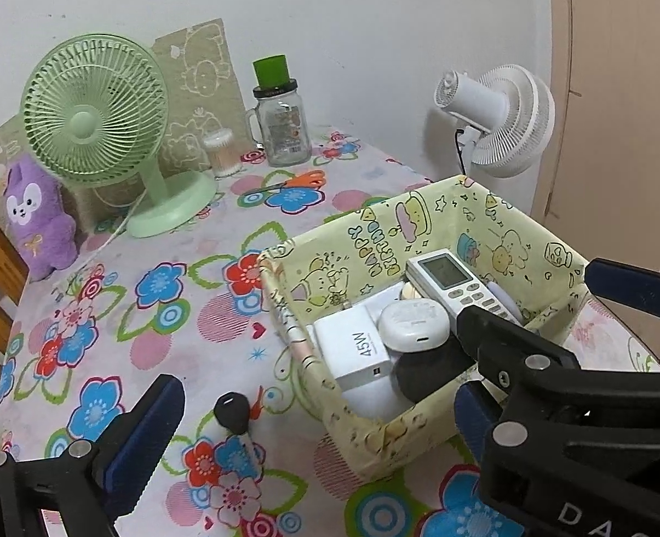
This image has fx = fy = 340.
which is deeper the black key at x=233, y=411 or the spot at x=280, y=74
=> spot at x=280, y=74
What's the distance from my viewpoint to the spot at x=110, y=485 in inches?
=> 2
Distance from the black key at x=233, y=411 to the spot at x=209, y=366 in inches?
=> 2
